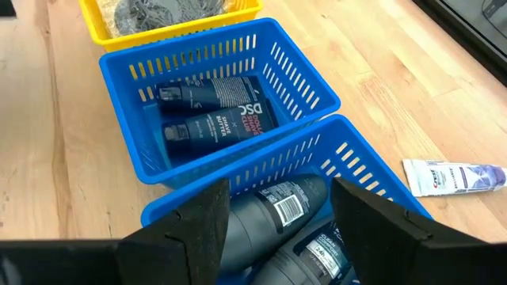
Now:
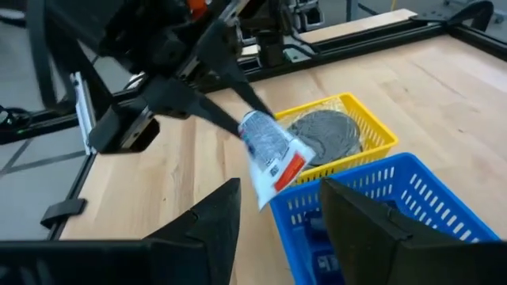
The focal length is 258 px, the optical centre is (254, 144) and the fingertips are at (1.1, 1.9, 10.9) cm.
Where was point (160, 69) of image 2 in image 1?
out of view
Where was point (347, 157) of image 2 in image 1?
[205, 18]
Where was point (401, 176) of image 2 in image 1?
[262, 45]
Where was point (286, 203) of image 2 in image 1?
[129, 71]
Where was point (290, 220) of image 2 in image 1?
[138, 95]
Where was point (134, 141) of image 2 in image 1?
out of view
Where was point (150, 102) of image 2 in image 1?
out of view
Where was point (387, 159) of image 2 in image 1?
[247, 23]
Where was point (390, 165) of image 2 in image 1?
[252, 33]
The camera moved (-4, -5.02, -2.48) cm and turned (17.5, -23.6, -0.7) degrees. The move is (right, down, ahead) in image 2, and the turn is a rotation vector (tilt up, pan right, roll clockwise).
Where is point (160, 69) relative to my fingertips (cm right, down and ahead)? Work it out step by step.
Same point in image 1: out of view, so can't triangulate
Depth ≈ 17.8 cm
Right of the camera = (x − centre x) × depth / focal length = (160 − 254) × 17.8 / 258 = -6.5 cm
Down from the camera = (y − centre y) × depth / focal length = (69 − 144) × 17.8 / 258 = -5.2 cm
From the fingertips = (right, down, depth) − fingertips = (-6.5, -5.2, 17.8) − (1.1, 1.9, 10.9) = (-7.6, -7.1, 6.9) cm
Between the fingers? no
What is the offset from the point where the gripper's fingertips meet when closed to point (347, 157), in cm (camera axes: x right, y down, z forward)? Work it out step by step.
Same point in image 1: (205, 18)
Lens distortion: small
Corrected for the turn = (205, 18) rotated by (-17.5, 23.6, 0.7) degrees = (314, 106)
Shift in y = 106 − 157 = -51 px
Pixels from centre = 106 − 144 = -38 px
Depth = (focal length × move down − pixels from centre × move ahead) / shift = (258 × (-5.02) − (-38) × (-2.48)) / (-51) = (-1295.16 − 94.24) / (-51) = -1389.4 / (-51) = 27.2 cm
Right of the camera = (x − centre x) × depth / focal length = (347 − 254) × 27.2 / 258 = 9.8 cm
Down from the camera = (y − centre y) × depth / focal length = (157 − 144) × 27.2 / 258 = 1.4 cm
From the fingertips = (right, down, depth) − fingertips = (9.8, 1.4, 27.2) − (1.1, 1.9, 10.9) = (8.7, -0.5, 16.3) cm
Between the fingers? no
